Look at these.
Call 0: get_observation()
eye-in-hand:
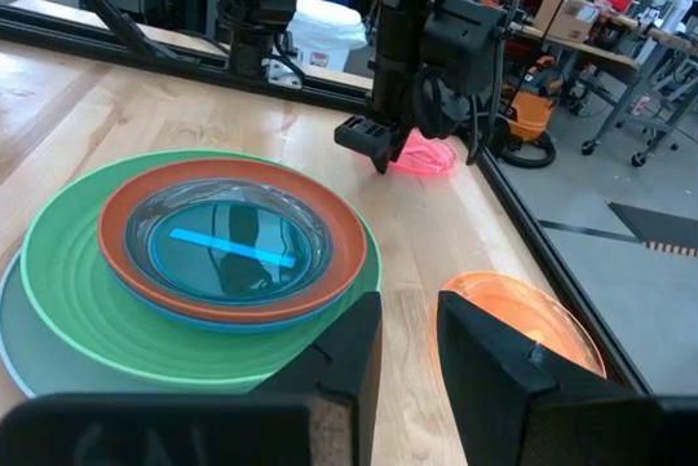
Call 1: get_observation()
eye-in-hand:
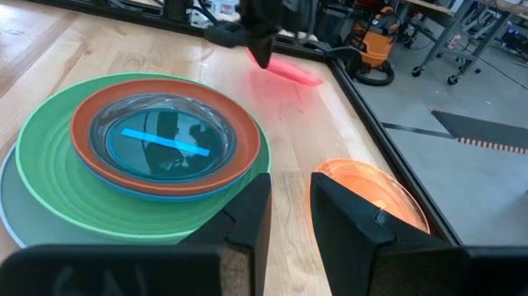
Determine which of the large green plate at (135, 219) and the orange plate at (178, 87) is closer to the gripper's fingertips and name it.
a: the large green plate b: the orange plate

a

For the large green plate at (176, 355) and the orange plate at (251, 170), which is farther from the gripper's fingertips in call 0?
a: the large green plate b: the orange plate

b

